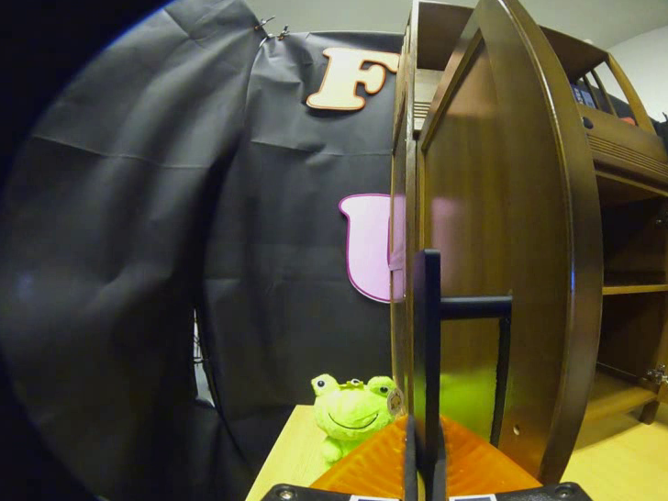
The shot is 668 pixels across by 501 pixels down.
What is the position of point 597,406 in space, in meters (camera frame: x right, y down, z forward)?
(0.478, 0.335, 0.305)

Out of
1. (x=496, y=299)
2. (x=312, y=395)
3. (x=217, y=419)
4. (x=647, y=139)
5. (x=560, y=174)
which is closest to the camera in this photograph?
(x=560, y=174)

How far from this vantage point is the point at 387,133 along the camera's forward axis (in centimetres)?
73.9

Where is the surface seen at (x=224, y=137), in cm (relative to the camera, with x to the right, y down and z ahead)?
(-24.7, -26.9, 55.0)

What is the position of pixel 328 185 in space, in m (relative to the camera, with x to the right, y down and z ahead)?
(-0.019, -0.183, 0.726)

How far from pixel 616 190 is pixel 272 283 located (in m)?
0.747

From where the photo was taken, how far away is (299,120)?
734 millimetres

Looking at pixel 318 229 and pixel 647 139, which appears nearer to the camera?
pixel 647 139

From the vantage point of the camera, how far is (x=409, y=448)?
0.285 ft

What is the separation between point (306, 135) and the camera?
0.730 metres

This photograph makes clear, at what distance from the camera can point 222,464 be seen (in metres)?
0.475

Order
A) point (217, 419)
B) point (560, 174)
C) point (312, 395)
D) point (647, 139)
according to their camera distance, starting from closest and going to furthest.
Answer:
point (560, 174)
point (647, 139)
point (217, 419)
point (312, 395)

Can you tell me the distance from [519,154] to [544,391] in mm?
107

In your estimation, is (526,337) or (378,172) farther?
(378,172)

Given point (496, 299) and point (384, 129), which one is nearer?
point (496, 299)

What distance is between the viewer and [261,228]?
25.90 inches

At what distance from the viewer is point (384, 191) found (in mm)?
725

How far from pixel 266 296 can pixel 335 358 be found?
240mm

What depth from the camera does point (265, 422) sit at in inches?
23.01

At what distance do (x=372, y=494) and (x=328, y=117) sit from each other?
84.8 cm

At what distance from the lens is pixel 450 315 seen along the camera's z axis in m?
0.098

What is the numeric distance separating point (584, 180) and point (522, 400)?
0.098m
